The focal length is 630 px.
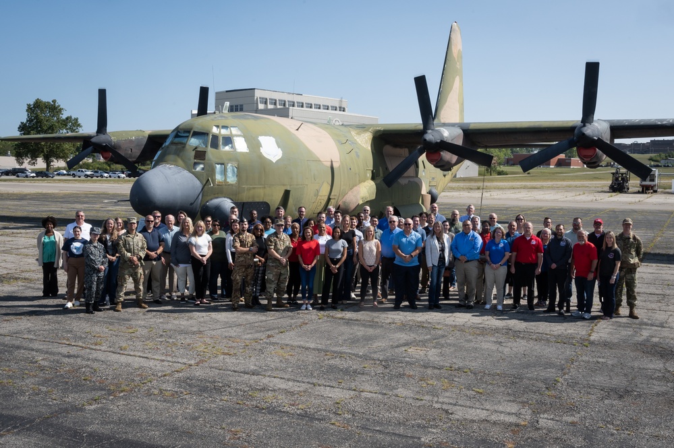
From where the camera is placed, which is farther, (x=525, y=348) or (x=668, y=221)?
(x=668, y=221)

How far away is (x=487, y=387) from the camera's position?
24.0ft

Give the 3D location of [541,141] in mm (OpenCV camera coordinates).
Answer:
(7002, -2843, 21516)

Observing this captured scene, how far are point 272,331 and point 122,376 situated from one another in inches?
108

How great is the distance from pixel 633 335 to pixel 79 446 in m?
7.96

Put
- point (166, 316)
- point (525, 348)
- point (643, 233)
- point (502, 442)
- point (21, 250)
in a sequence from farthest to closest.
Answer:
point (643, 233), point (21, 250), point (166, 316), point (525, 348), point (502, 442)

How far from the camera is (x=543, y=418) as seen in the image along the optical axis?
6.40 meters

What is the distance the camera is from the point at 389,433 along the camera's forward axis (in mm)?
5988

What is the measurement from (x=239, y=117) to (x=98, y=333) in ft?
26.6

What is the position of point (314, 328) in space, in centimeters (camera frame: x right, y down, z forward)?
(-35, 166, 998)

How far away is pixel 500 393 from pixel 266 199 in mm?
9699

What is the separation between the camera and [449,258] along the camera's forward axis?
39.5 feet

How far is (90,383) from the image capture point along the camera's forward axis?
283 inches

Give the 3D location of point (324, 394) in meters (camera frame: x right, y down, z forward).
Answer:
(-0.14, 1.90, 7.00)

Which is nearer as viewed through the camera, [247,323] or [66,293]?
[247,323]

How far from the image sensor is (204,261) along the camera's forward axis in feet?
37.5

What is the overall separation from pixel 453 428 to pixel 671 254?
16.3 metres

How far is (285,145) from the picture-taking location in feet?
53.8

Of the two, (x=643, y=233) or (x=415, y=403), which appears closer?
(x=415, y=403)

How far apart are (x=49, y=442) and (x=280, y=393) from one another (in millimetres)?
2392

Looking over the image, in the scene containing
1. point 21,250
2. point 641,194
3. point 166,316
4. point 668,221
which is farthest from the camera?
point 641,194

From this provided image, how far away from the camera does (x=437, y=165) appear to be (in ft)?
64.0

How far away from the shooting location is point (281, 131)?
54.9ft
